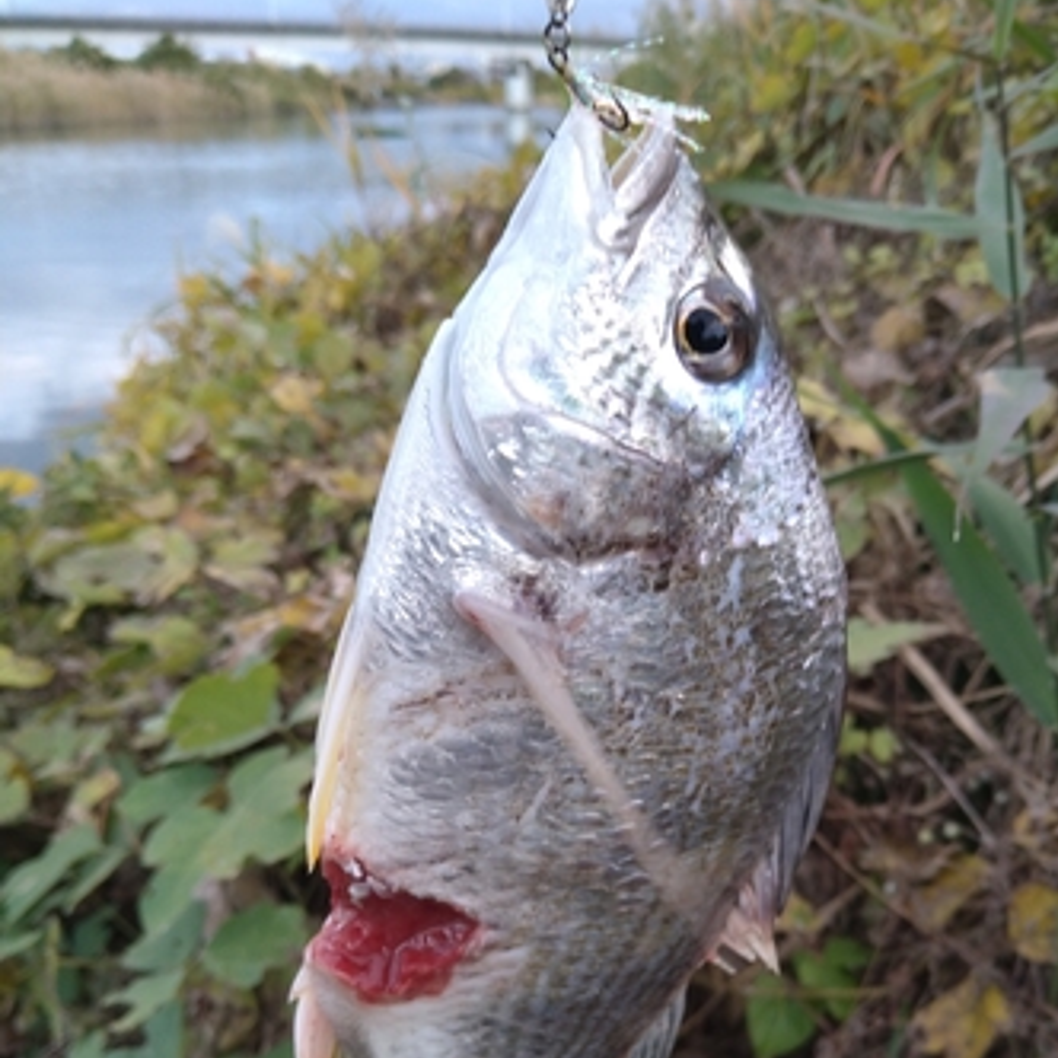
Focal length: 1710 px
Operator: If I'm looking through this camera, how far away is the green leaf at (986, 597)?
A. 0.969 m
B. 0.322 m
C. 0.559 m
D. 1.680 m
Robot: C
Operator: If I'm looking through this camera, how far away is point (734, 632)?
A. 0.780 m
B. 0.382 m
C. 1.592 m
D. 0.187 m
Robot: B
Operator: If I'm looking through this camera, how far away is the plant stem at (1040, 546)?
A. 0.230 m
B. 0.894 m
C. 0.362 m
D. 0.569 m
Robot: D
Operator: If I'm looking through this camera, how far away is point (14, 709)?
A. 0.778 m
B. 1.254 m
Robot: A
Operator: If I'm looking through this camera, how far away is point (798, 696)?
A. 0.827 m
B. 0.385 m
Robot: B
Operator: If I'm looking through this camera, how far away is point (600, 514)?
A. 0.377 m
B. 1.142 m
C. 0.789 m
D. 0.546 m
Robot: A
